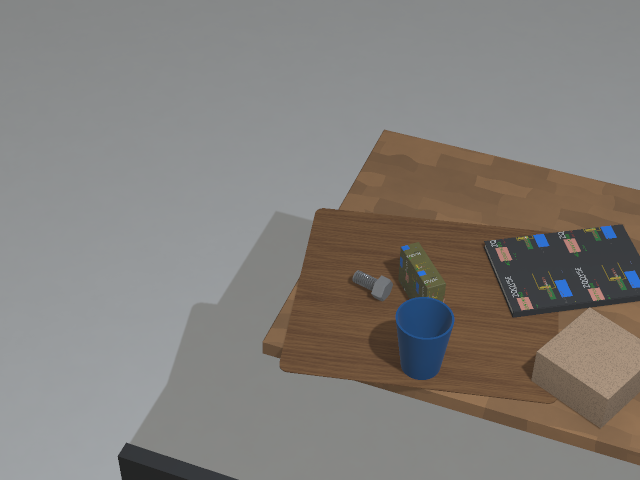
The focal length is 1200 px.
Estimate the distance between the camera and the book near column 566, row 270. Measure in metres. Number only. 1.79
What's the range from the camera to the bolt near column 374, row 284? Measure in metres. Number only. 1.74
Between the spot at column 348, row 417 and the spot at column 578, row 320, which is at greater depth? spot at column 348, row 417
